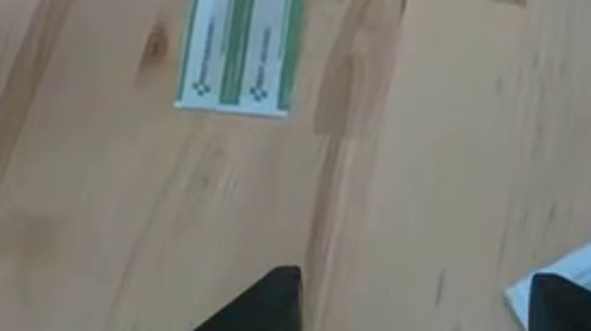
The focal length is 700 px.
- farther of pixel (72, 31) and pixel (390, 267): Pixel (72, 31).
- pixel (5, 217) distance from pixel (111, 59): 0.064 metres.
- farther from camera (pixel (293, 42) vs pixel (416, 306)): Pixel (293, 42).
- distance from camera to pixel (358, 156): 0.234 metres.
